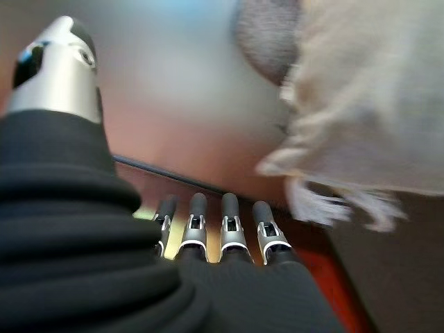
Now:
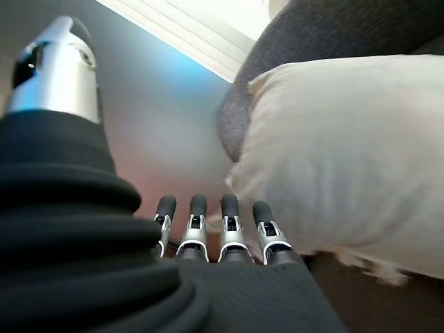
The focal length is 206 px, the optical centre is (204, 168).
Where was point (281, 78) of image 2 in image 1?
out of view
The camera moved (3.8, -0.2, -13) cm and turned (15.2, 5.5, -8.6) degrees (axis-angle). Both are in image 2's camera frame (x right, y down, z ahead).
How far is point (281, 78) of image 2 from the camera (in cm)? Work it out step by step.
Match in image 1: out of view, so can't triangulate
Estimated depth ≈ 36.7 cm
